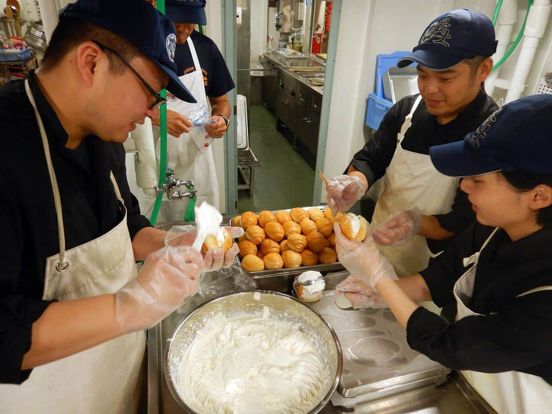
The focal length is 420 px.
Q1. Check whether the stainless steel tray at (374, 351) measures more than 50 cm from side to side. Return a boolean.
A1. False

Q2. length the navy baseball cap at (453, 41) please
In centimetres, please.
A2. 27.2 cm

Q3. Quick check: how far is the stainless steel tray at (374, 351) from the tray of cream puffs at (290, 240), in centimetres?
A3. 45.5 cm

